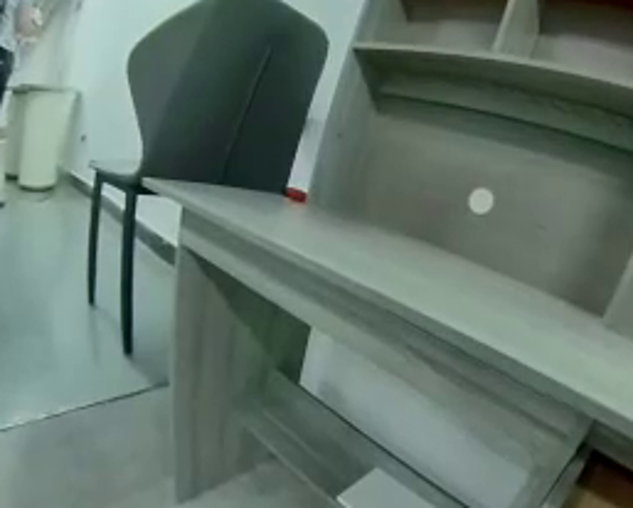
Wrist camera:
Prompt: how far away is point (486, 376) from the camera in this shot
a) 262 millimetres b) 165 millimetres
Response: a

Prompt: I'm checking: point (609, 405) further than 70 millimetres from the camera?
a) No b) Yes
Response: b

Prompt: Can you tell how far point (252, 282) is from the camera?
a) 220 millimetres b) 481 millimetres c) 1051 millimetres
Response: b

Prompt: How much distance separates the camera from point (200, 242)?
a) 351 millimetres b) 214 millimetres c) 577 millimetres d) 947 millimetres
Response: c

